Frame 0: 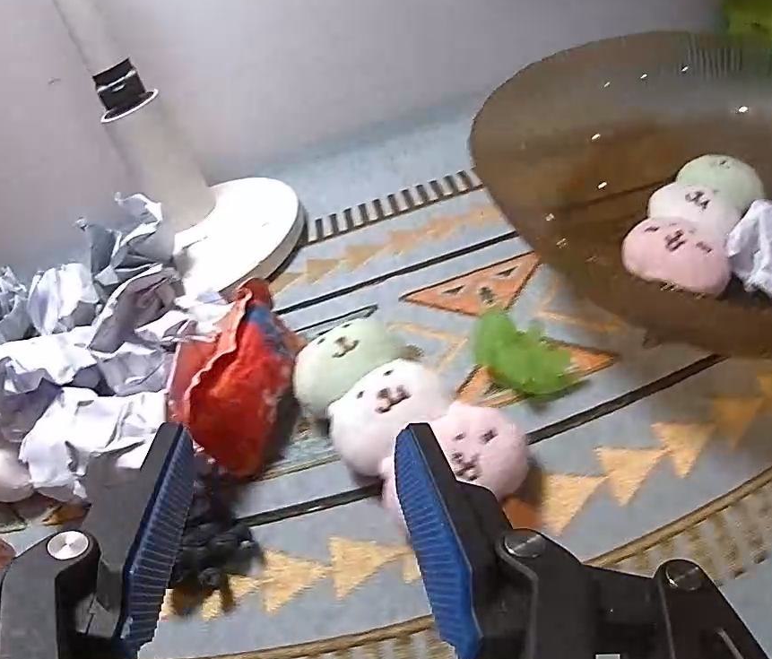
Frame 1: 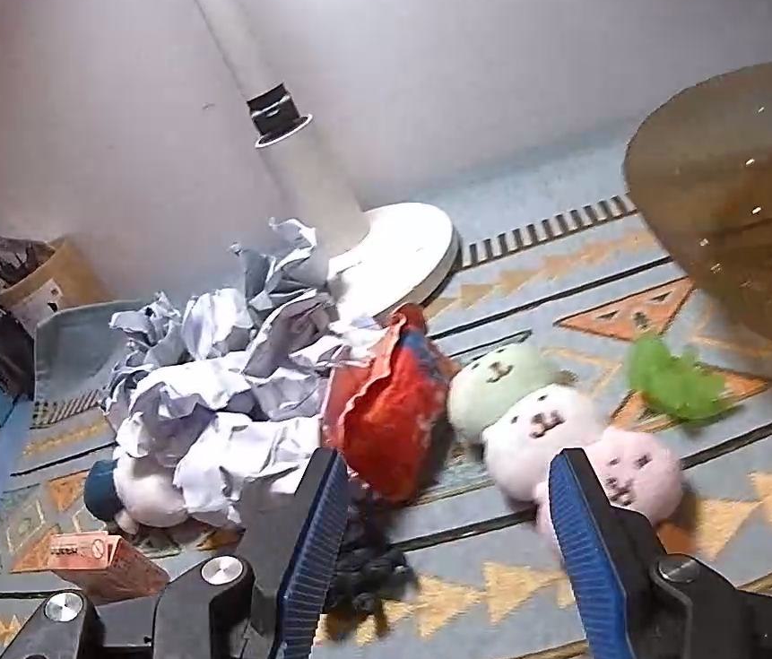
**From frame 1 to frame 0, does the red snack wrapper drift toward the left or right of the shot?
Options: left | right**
left

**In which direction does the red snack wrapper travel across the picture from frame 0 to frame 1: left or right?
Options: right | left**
right

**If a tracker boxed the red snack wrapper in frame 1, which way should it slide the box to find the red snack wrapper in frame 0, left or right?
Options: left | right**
left

